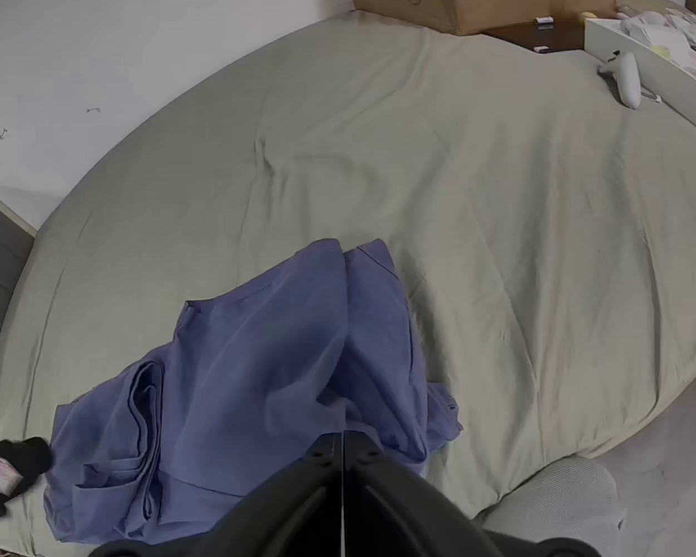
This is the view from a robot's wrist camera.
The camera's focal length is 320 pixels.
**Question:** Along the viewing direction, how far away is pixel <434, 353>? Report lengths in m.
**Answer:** About 0.197 metres.

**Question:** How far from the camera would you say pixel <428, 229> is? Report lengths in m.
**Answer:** About 0.248 metres from the camera.

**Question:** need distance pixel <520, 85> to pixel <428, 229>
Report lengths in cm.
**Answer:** Estimated: 27.8 centimetres.

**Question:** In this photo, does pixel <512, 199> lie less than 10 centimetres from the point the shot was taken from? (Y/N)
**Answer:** N.

